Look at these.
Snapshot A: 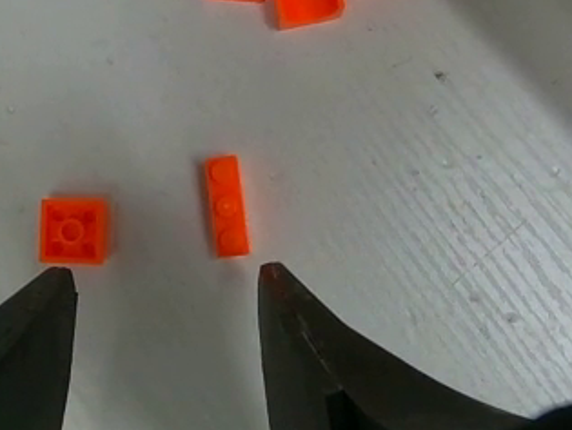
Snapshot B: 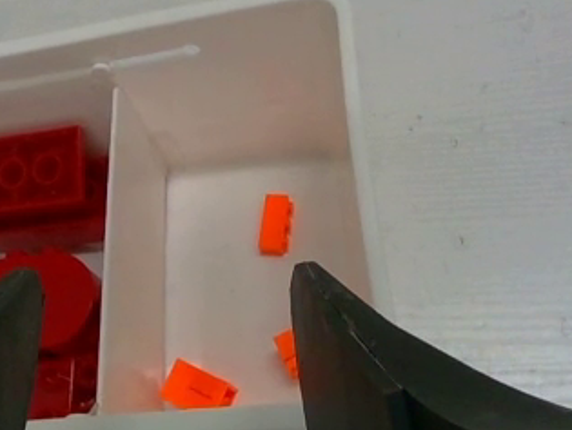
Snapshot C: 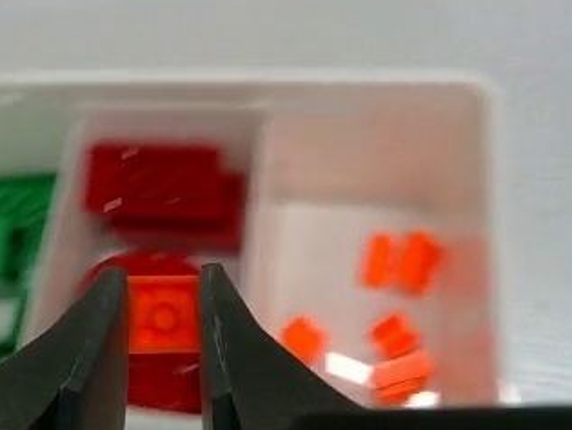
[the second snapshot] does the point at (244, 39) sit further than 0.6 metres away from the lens Nope
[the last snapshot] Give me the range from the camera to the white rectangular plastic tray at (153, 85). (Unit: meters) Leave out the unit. 0.285
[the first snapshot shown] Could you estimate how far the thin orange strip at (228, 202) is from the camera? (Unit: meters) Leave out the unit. 0.168
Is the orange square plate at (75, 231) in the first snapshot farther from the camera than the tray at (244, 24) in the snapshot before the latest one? Nope
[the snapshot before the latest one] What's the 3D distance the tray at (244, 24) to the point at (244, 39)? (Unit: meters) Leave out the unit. 0.007
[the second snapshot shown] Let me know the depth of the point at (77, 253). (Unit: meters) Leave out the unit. 0.308
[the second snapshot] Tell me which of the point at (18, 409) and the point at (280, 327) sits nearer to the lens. point at (18, 409)
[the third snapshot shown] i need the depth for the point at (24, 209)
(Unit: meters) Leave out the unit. 0.352
